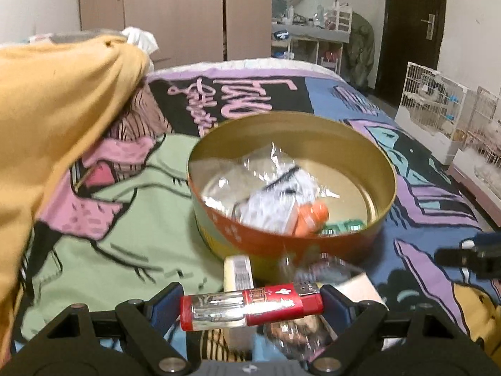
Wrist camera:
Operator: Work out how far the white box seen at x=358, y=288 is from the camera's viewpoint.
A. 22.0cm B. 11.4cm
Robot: A. 22.0cm
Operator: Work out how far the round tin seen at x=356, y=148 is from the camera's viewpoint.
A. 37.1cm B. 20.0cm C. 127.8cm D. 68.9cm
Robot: A. 37.1cm
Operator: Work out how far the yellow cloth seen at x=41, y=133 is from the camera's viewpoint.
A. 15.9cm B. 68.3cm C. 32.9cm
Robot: C. 32.9cm
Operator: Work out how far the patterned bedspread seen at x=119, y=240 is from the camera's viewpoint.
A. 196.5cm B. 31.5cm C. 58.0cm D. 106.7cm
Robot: B. 31.5cm
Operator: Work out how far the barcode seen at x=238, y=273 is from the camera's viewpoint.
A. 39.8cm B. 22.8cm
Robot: B. 22.8cm
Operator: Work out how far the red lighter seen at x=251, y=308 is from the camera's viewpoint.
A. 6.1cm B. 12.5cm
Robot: B. 12.5cm
